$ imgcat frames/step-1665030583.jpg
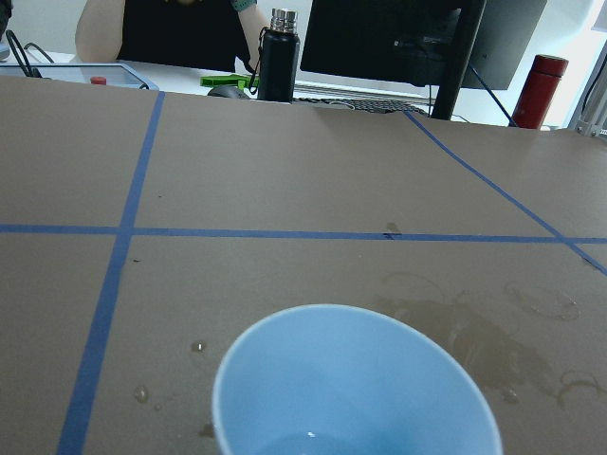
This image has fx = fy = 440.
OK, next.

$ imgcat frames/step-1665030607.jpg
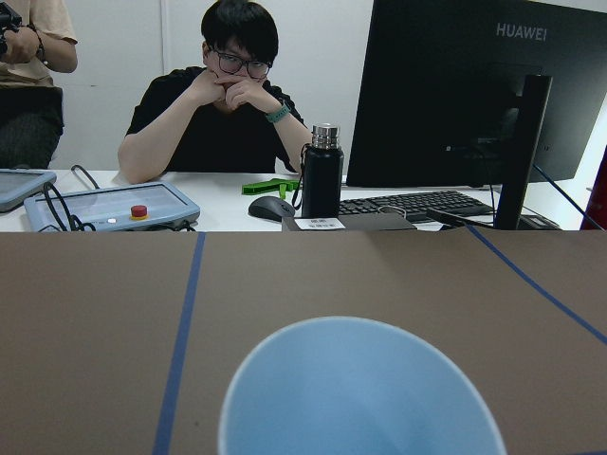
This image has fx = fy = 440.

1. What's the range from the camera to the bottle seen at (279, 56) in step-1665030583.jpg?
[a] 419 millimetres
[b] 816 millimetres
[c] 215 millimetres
b
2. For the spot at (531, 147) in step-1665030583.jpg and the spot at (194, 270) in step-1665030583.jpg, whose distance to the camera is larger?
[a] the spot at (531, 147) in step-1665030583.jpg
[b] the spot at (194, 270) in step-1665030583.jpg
a
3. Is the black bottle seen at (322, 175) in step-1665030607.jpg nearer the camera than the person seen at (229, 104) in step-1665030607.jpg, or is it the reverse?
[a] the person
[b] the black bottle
b
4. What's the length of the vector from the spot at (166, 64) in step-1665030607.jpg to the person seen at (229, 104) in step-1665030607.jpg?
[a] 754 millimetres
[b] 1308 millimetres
b
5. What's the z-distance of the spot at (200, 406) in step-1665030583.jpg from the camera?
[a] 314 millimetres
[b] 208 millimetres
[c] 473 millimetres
b
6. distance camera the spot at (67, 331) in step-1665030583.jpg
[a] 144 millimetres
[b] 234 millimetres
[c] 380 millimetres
b
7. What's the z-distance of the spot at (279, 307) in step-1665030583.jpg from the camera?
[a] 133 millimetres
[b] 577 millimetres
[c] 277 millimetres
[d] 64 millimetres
c
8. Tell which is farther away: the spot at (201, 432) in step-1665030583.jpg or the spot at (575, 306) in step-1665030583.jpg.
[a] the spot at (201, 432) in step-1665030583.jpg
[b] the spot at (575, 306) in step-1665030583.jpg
b
